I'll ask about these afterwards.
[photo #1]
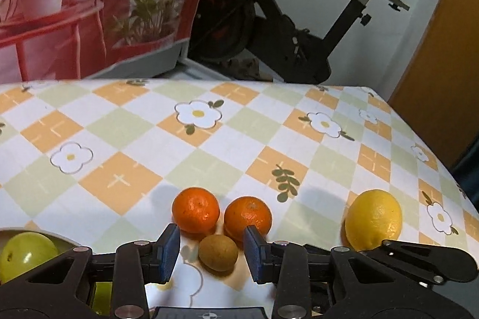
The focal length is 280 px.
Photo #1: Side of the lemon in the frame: right.
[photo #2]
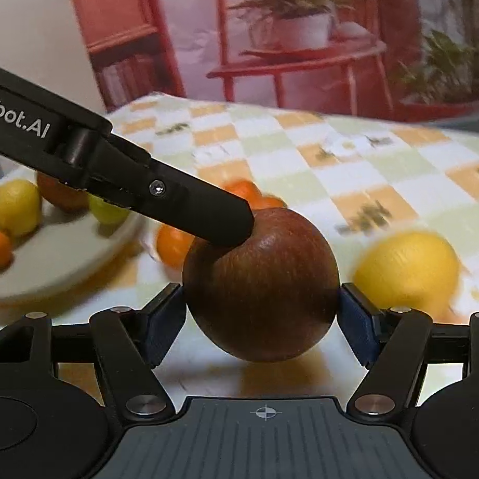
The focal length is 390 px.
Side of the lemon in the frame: right.
